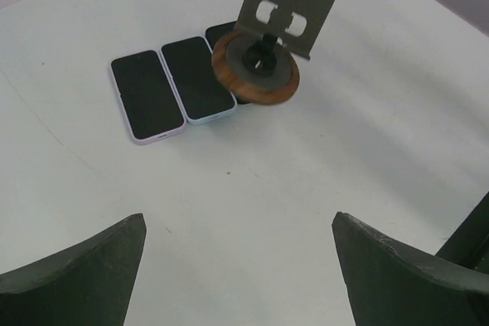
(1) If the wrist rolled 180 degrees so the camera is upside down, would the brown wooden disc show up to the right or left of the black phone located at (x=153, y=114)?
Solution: left
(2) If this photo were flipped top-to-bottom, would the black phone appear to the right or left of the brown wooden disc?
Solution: left
